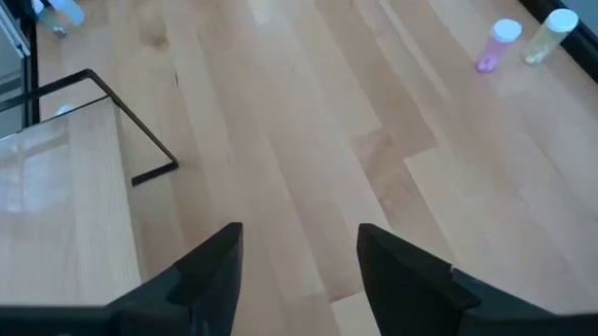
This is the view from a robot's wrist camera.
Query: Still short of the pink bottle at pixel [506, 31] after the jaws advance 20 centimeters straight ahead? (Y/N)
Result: Y
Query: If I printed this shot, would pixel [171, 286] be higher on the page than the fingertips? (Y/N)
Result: N
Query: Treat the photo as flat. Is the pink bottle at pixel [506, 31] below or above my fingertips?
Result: above
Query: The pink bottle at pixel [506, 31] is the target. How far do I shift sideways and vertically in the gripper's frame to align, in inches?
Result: 10.0 inches right, then 3.4 inches up
